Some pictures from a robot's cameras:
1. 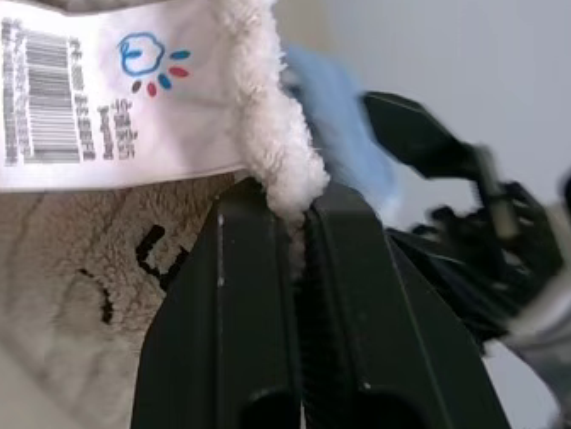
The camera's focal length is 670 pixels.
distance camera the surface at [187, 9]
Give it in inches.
4.4
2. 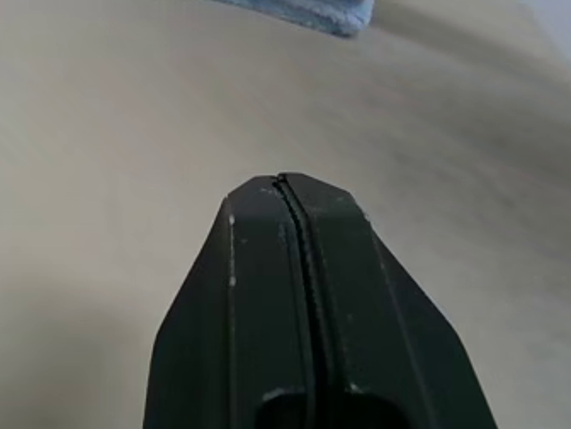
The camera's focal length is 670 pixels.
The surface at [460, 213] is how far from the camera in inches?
10.2
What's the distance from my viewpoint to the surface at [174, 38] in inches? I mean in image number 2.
12.1
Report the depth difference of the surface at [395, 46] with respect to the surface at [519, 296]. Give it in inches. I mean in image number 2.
6.6
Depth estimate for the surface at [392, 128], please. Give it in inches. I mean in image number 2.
11.9
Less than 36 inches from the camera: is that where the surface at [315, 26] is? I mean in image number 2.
Yep
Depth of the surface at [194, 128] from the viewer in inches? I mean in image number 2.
9.5
